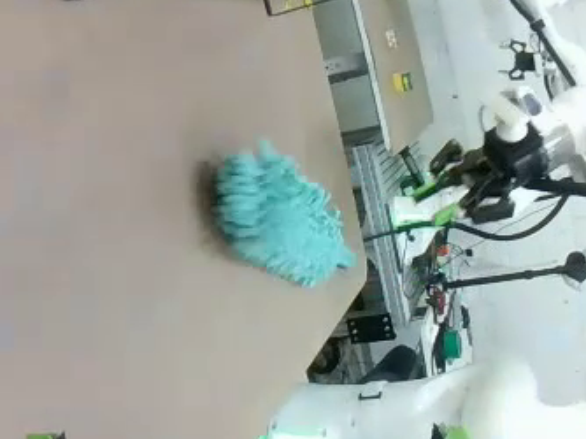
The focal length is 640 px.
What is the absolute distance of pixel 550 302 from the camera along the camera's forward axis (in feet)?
11.14

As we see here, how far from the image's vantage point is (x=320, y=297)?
802mm

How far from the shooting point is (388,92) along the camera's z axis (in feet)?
6.38

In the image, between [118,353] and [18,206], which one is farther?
[118,353]

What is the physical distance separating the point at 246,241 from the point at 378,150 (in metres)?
1.39

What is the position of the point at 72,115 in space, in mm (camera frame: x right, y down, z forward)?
(-147, -73, 409)

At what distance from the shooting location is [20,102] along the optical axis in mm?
362

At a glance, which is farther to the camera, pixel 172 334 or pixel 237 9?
pixel 237 9

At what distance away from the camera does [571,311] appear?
3.38 metres

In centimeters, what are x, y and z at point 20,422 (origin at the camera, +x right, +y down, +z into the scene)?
(-15.2, 11.2, 32.0)

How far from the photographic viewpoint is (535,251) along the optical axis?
3.33m

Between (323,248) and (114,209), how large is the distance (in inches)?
12.04

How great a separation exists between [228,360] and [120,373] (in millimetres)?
158

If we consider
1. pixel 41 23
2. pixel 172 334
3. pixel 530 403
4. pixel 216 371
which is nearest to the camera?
pixel 41 23

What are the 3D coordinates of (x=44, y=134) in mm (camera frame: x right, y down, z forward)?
(-156, -56, 380)

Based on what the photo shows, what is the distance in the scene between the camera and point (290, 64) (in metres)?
0.84

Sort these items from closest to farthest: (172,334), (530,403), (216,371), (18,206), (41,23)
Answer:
(18,206) < (41,23) < (172,334) < (216,371) < (530,403)

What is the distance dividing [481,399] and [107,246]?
58.2cm

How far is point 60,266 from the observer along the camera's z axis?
0.38m

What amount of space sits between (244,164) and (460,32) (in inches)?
121.88

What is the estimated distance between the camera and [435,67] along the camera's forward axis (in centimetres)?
342.4

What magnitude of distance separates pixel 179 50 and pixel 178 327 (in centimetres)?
25.0

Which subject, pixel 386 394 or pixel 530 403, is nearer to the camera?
pixel 530 403
